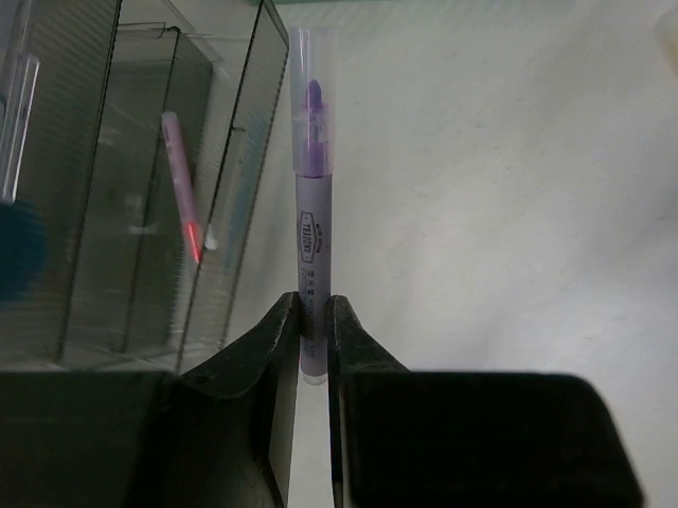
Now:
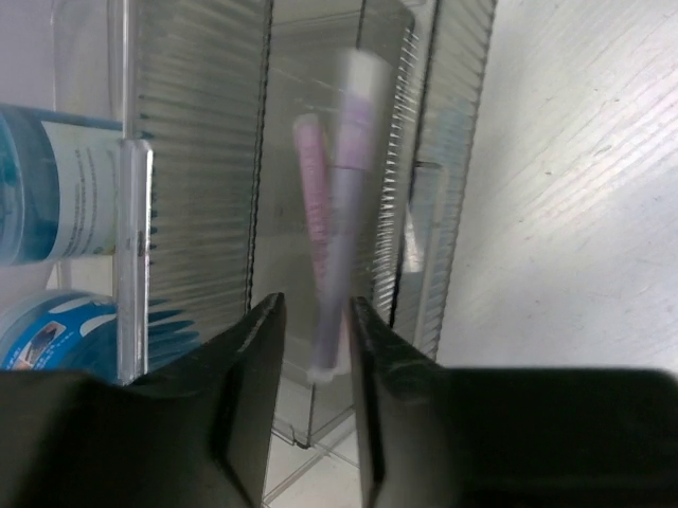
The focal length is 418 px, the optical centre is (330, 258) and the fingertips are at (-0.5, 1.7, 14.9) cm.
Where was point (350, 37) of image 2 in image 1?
[163, 75]
